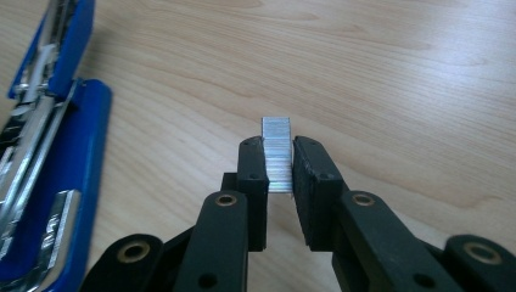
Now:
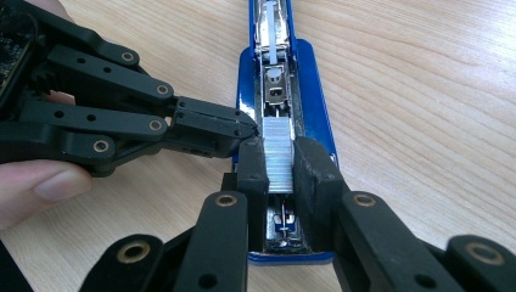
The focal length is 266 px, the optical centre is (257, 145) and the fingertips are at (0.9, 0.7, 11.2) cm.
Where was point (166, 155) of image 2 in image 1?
out of view
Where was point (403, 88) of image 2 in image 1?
[183, 120]
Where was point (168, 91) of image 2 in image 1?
out of view
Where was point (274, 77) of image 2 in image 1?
[14, 115]
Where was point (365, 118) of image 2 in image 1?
[141, 152]
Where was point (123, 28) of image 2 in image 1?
out of view
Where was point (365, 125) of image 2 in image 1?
[138, 158]
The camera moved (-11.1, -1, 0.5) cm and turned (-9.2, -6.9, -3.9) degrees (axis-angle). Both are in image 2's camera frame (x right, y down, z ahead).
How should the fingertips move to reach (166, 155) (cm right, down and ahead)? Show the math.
Match in image 1: out of view, so can't triangulate
Depth by eye ≈ 16.7 cm
Right of the camera = (x - centre x) * depth / focal length = (166 - 257) * 16.7 / 266 = -5.7 cm
Down from the camera = (y - centre y) * depth / focal length = (155 - 145) * 16.7 / 266 = 0.6 cm
Offset = (right, down, depth) - fingertips = (-5.7, 0.6, 16.7) - (0.9, 0.7, 11.2) = (-6.6, -0.1, 5.5) cm
Would the fingertips close on that exact spot? no
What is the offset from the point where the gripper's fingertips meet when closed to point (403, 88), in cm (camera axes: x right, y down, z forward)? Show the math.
Match in image 1: (183, 120)
Lens distortion: small
With the camera's turn undone = (183, 120) rotated by (9.2, 6.9, 3.9) degrees = (218, 73)
Parallax in x = 218 - 403 = -185 px
Pixels from centre = 218 - 257 = -39 px
Depth = (focal length * move right - pixels from centre * move ahead) / parallax = (266 * (-11.1) - (-39) * 0.5) / (-185) = (-2952.6 - (-19.5)) / (-185) = -2933.1 / (-185) = 15.9 cm
Right of the camera ≈ 8.9 cm
Down from the camera ≈ -3.5 cm
Offset = (right, down, depth) - fingertips = (8.9, -3.5, 15.9) - (0.9, 0.7, 11.2) = (8.0, -4.2, 4.7) cm
Would the fingertips close on that exact spot? no
